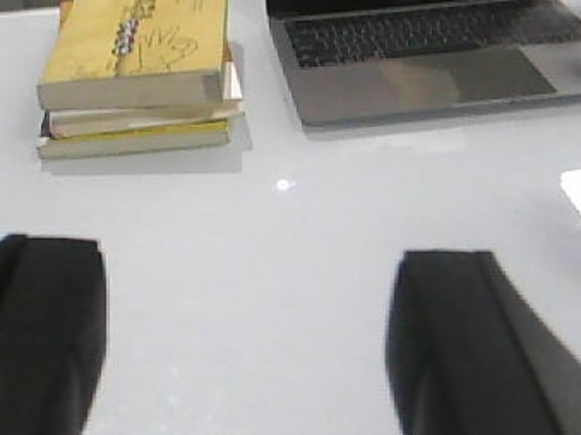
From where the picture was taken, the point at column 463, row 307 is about 102 millimeters away.
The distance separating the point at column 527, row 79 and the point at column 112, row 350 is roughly 433 millimeters.
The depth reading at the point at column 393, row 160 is 657 millimeters.
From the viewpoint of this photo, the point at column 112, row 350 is 510 millimeters away.
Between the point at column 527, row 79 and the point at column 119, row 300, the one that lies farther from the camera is the point at column 527, row 79.
